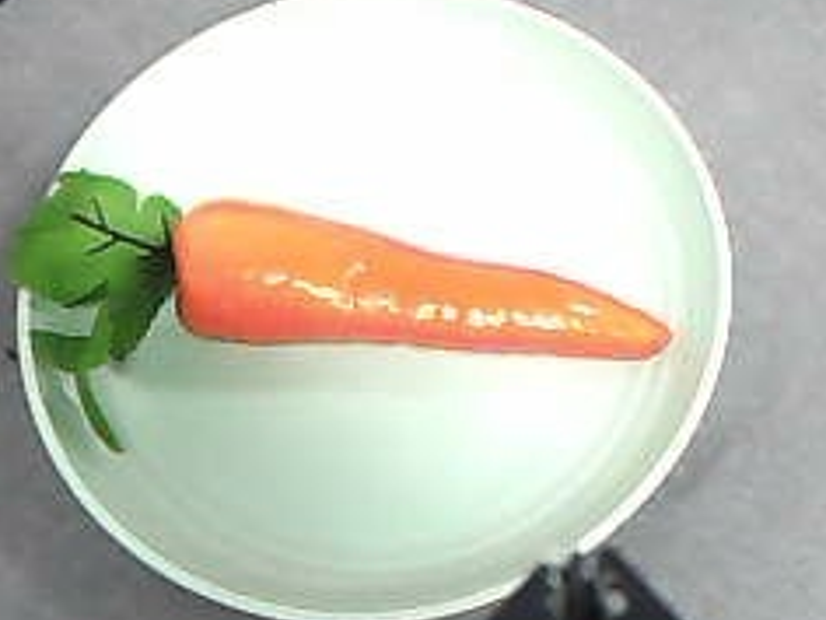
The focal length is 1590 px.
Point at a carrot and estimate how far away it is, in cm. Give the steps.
Location: (264, 271)
Opposite edges: (178, 268), (594, 288)
Size in pixels = sqrt((594 - 178)**2 + (288 - 268)**2) = 416 px
True size ~ 11.7 cm
Depth = focal length * true size / size in pixels = 1590 * 11.7 / 416 = 44.7 cm
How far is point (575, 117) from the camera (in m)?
0.482
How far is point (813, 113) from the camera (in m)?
0.503
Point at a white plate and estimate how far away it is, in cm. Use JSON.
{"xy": [302, 481], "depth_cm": 44.8}
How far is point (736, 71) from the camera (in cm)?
51.0
